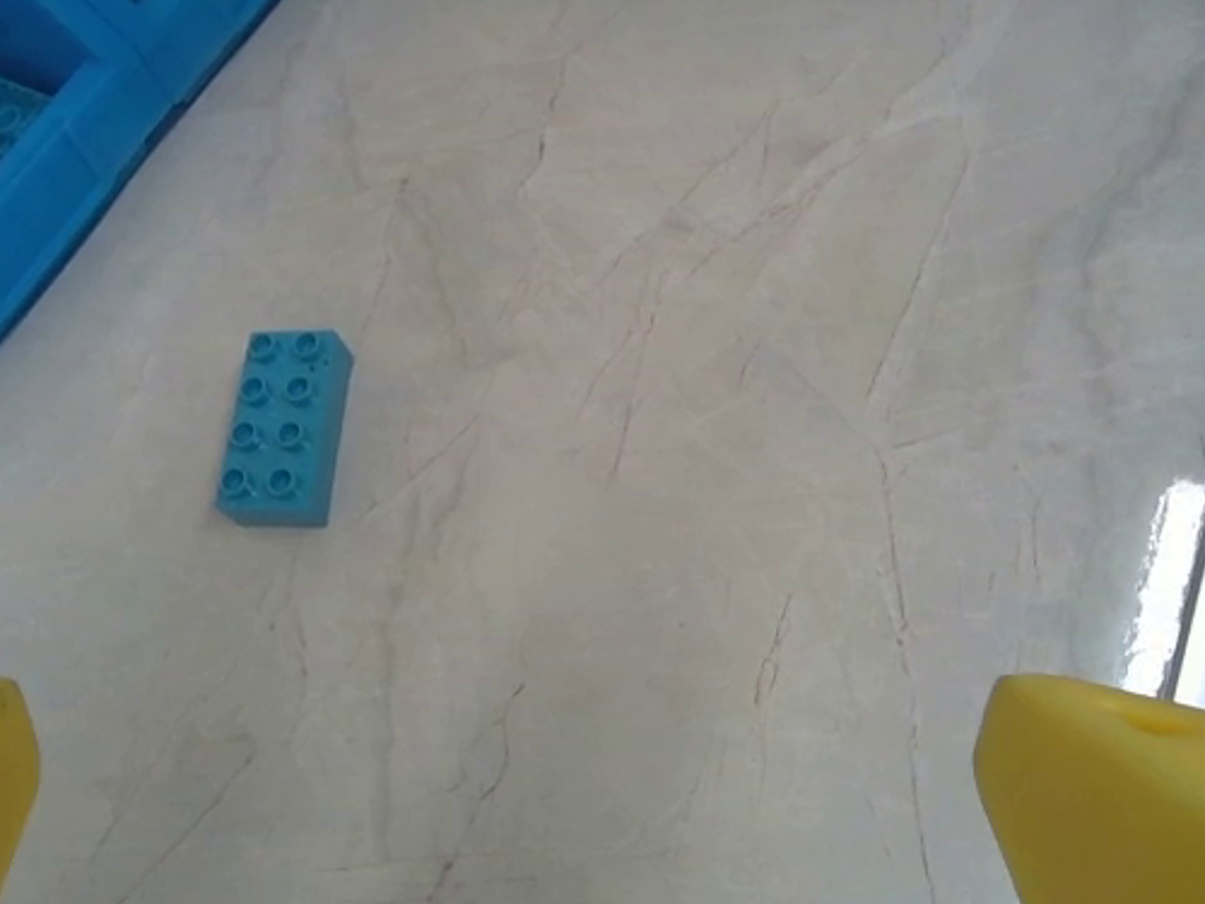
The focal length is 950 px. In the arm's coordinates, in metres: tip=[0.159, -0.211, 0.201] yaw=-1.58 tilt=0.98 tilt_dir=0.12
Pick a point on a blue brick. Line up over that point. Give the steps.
Blue brick: at (285, 427)
Spot straight below the gripper: (635, 833)
Offset right in the picture ≈ -0.101 m
Offset up in the picture ≈ 0.119 m
Picture right, in the arm's axes = (cos(yaw), sin(yaw)) = (cos(-1.58), sin(-1.58)) = (-0.009, -1.000)
Picture up, in the arm's axes = (-sin(yaw), cos(yaw)) = (1.000, -0.009)
Move = offset right × picture right + offset up × picture up = -0.101 × (-0.009, -1.000) + 0.119 × (1.000, -0.009) = (0.120, 0.100) m
Target = tip + move = (0.159, -0.211) + (0.120, 0.100) = (0.279, -0.111) m
Length of the move = √(0.120² + 0.100²) = 0.156 m
Lined up to begin with (within 0.02 m)? 0.156 ≥ 0.02, so no
